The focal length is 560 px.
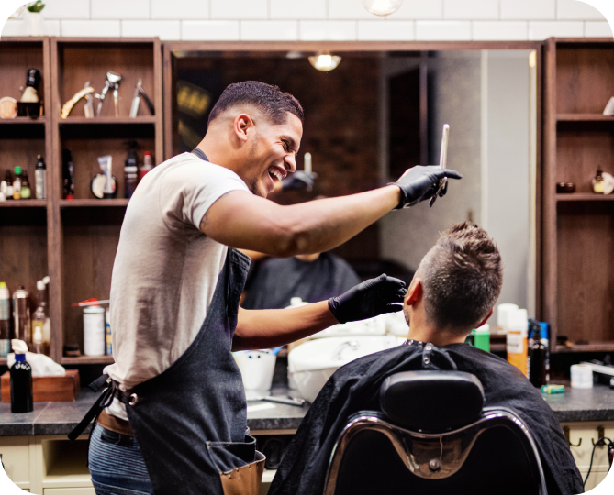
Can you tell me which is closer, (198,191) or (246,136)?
(198,191)

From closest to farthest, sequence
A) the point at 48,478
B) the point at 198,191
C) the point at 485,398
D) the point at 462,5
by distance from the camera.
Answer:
the point at 198,191 < the point at 485,398 < the point at 48,478 < the point at 462,5

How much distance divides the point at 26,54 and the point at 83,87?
0.30 m

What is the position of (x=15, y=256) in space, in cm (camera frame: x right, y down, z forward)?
(-138, 4, 265)

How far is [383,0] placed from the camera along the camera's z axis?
2424mm

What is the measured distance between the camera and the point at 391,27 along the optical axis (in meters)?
2.65

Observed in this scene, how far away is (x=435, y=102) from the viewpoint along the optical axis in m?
2.79

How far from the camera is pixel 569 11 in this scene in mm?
2707

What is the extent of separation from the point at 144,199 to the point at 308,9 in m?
1.77

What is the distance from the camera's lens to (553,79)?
8.47ft

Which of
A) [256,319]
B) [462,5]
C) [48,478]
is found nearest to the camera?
[256,319]

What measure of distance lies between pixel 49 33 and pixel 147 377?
6.71 ft

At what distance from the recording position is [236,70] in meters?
2.72

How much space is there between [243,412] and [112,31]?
1.99 meters

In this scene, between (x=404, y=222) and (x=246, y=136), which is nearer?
(x=246, y=136)

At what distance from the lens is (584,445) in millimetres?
2250

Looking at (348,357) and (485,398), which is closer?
(485,398)

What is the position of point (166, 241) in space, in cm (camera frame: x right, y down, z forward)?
(-30, -1, 119)

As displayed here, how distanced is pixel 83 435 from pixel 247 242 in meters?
1.62

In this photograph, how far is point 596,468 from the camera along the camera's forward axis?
227cm

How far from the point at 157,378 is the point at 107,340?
57.3 inches

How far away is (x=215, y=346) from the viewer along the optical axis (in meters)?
1.30

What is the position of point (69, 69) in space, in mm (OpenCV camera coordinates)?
(-1084, -814, 2568)
